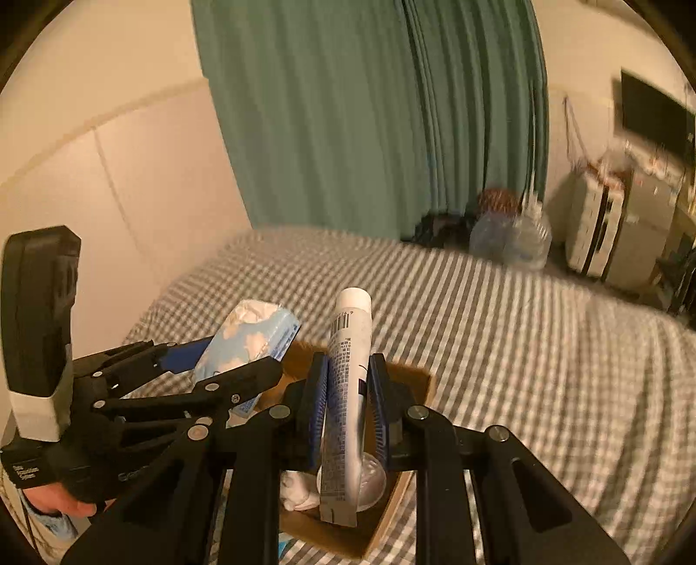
- Given pixel (551, 399) and the white tube at (348, 370), return the one farther from the camera.
- pixel (551, 399)
- Measure how far pixel (174, 93) and the white tube at (348, 370) are from each other.
- 737 millimetres
- Camera-to-pixel (416, 293) range?
- 438 millimetres
- In the actual world, pixel (551, 399) is how far from pixel (235, 226)?
- 807 millimetres
